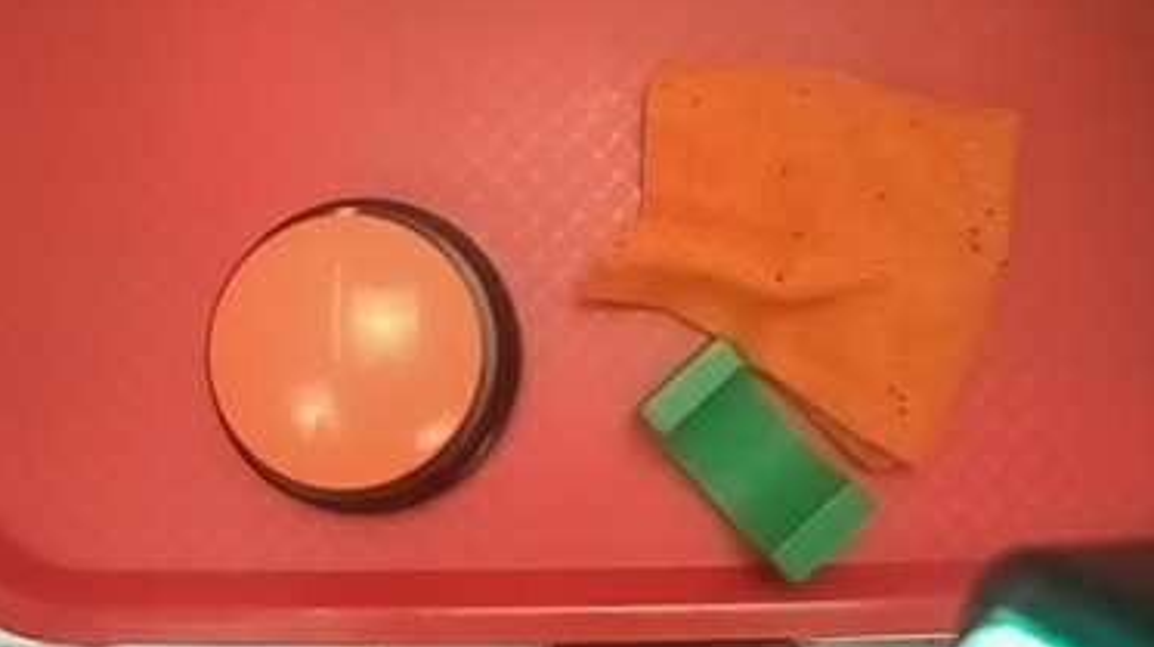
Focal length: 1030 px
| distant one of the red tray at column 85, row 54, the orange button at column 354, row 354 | The red tray. |
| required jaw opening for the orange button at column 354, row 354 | 7.8 cm. |
